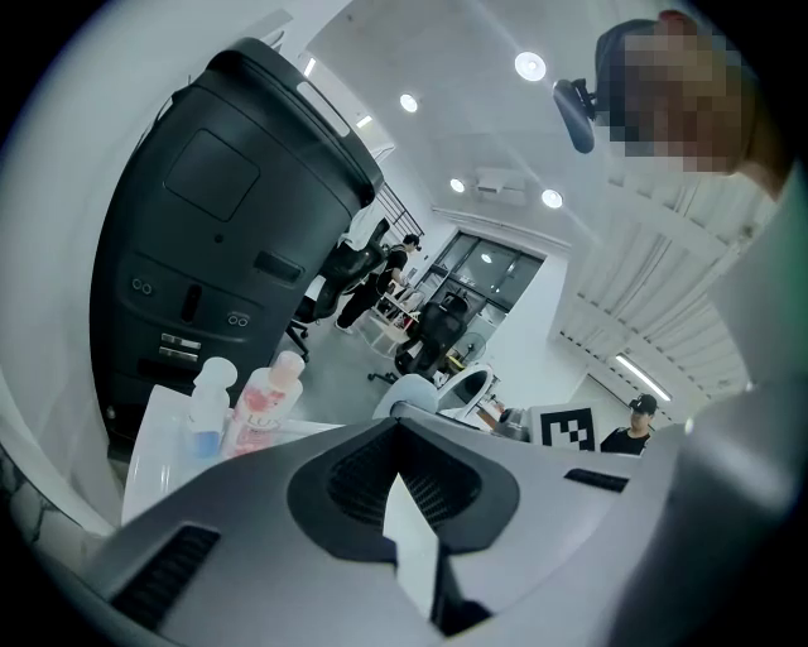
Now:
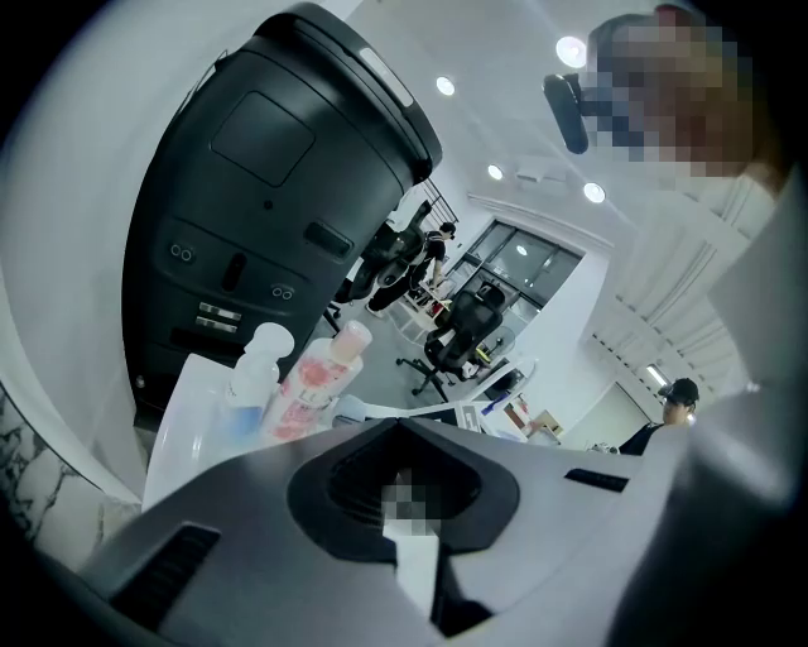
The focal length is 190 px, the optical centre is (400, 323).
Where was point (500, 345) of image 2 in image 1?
[472, 351]
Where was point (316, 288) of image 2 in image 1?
[270, 314]
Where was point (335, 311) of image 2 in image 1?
[302, 331]
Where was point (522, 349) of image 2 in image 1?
[493, 352]
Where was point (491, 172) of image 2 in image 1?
[453, 185]
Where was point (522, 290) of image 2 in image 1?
[488, 296]
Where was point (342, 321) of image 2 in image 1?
[309, 341]
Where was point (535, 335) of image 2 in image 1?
[505, 338]
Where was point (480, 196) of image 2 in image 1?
[443, 209]
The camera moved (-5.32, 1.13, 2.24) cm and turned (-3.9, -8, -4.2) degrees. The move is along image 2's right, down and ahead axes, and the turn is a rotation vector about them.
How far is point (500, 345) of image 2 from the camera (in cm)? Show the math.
Match in image 1: (472, 351)
Lens distortion: small
Corrected for the turn = (472, 351) rotated by (3.9, 8, 4.2) degrees = (501, 346)
Disparity in x = 501 − 500 = 1 px, too small to triangulate
Estimated depth ≈ 434.4 cm
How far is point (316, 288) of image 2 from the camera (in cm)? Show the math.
Match in image 1: (270, 314)
Lens distortion: too large to triangulate
Estimated depth ≈ 45.6 cm
